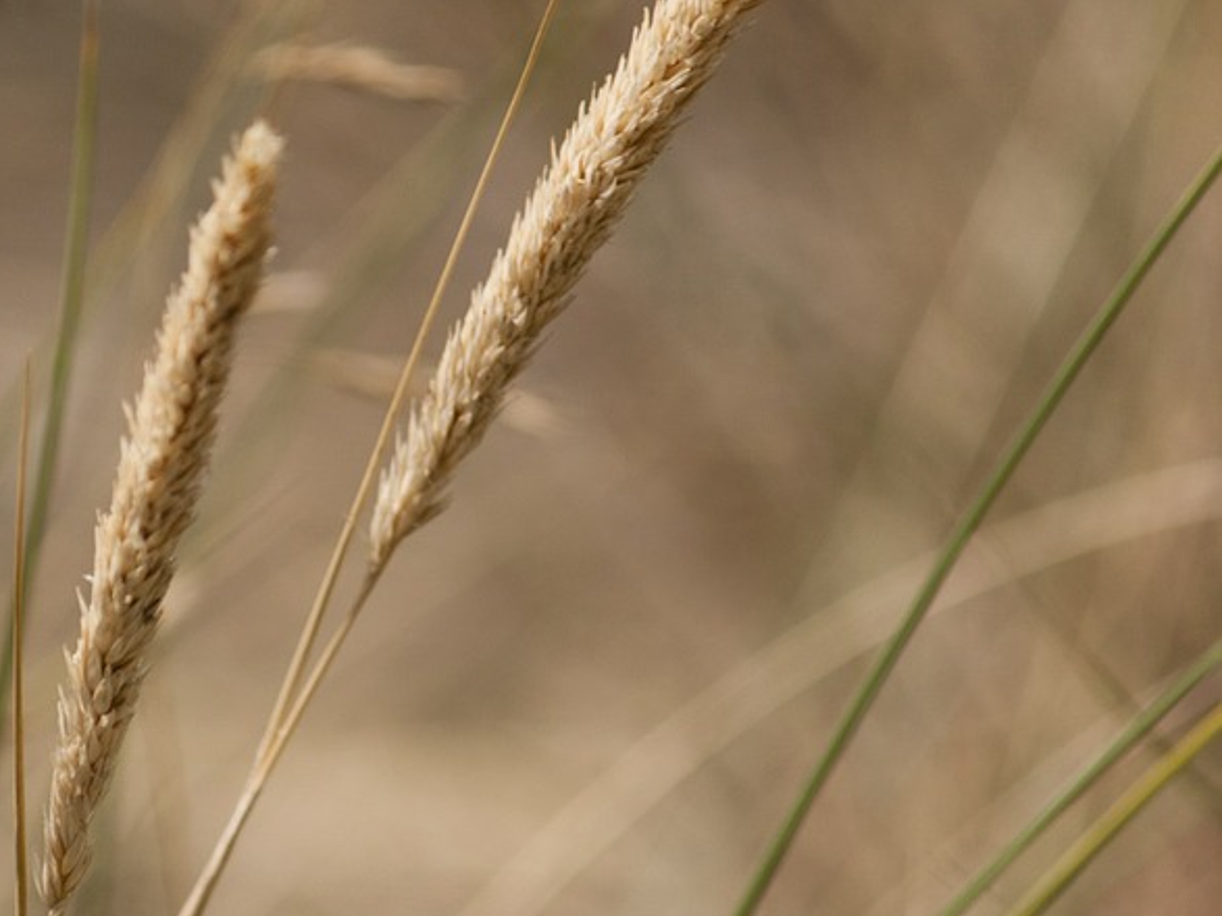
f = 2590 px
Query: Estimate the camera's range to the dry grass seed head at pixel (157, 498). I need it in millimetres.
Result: 382mm
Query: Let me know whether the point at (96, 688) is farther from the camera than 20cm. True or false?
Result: true
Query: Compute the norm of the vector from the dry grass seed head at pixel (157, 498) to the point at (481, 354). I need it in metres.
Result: 0.056m
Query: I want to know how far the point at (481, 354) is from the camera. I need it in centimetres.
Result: 39.8cm
